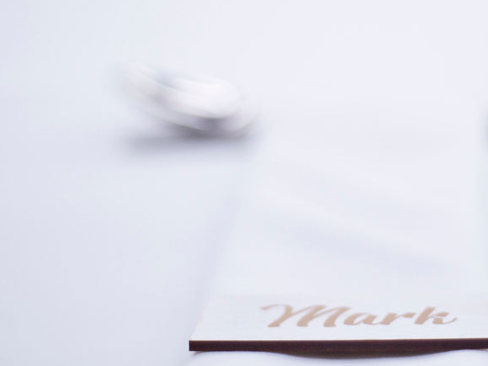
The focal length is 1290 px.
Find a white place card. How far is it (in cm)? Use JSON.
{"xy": [345, 325], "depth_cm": 37.3}
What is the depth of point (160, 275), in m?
0.431
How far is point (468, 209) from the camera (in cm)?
43.6
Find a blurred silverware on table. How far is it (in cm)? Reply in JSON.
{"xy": [191, 102], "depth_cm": 53.2}
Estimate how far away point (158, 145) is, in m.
0.521
